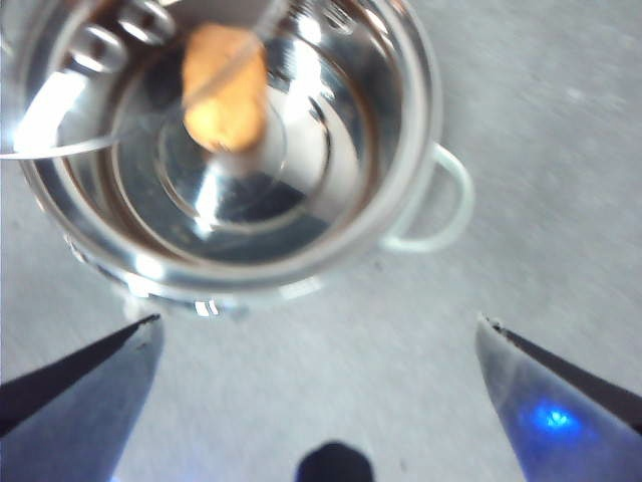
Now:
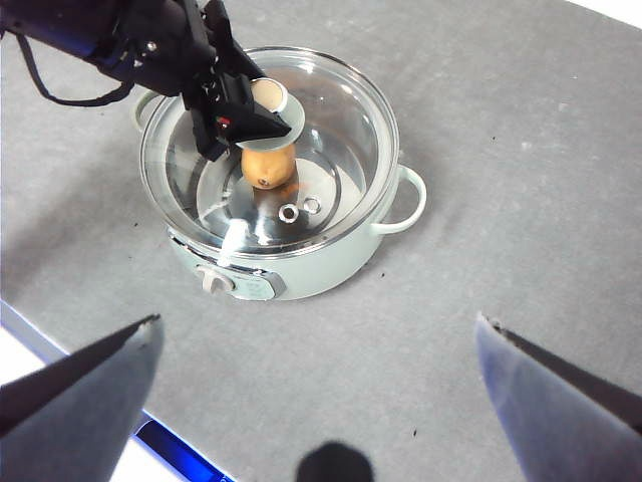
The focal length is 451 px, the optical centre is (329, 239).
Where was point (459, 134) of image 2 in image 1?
[493, 67]
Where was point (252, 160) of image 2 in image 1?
[202, 111]
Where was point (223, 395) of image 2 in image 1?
[161, 424]
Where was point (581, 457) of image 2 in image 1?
on the gripper
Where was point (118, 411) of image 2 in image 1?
on the gripper
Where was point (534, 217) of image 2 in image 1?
[572, 197]
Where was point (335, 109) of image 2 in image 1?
[338, 28]
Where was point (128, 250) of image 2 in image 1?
[14, 213]
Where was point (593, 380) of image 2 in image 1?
on the gripper
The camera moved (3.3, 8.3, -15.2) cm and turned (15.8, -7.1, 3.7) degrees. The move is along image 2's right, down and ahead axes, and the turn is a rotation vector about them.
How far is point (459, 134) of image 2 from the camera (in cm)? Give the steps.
Match in image 1: (493, 67)
Lens distortion: small
Corrected for the turn = (493, 67) rotated by (-15.8, 7.1, -3.7) degrees = (538, 182)
Disparity in x = 538 − 459 = 79 px
Pixels from centre = 538 − 329 = 209 px
Depth = (focal length × move right − pixels from centre × move ahead) / disparity = (451 × 3.3 − 209 × (-15.2)) / 79 = (1488.3 − (-3176.8)) / 79 = 4665.1 / 79 = 59.1 cm
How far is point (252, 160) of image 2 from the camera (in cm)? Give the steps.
Match in image 1: (202, 111)
Lens distortion: small
Corrected for the turn = (202, 111) rotated by (-15.8, 7.1, -3.7) degrees = (261, 246)
Disparity in y = 246 − 160 = 86 px
Pixels from centre = 246 − 239 = 7 px
Depth = (focal length × move down − pixels from centre × move ahead) / disparity = (451 × 8.3 − 7 × (-15.2)) / 86 = (3743.3 − (-106.4)) / 86 = 3849.7 / 86 = 44.8 cm
